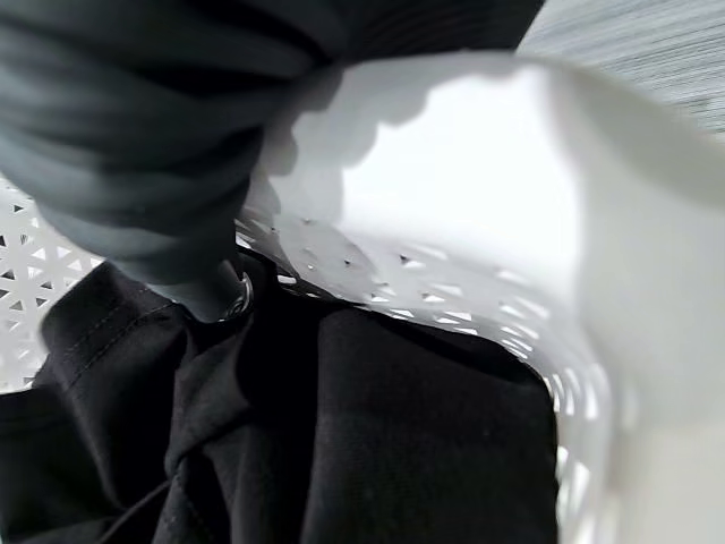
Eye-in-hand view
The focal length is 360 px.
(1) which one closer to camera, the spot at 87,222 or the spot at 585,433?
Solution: The spot at 87,222.
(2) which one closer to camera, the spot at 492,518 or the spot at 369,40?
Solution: The spot at 369,40.
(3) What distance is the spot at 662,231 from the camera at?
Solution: 5.9 centimetres.
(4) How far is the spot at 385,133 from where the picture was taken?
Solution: 6.3 centimetres.
